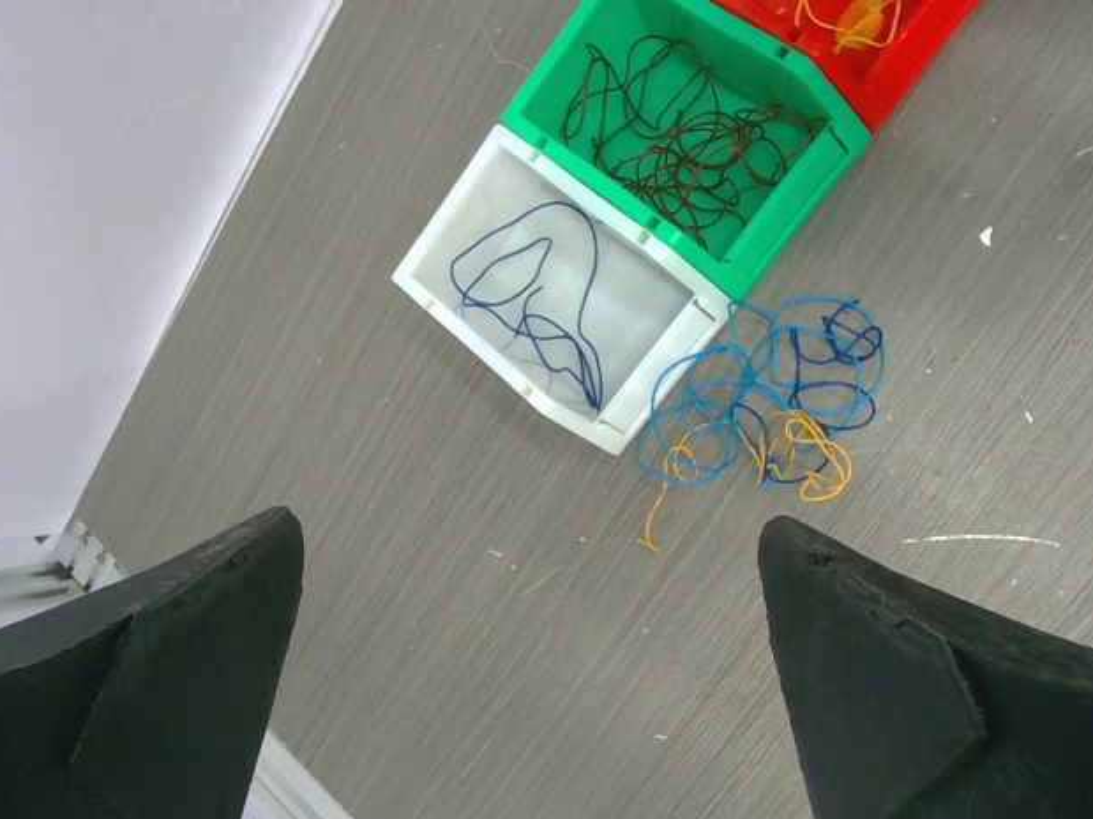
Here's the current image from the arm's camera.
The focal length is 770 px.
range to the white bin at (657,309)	0.510 m.
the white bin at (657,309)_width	0.118 m.
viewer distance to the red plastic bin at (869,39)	0.425 m.
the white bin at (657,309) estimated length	0.176 m.
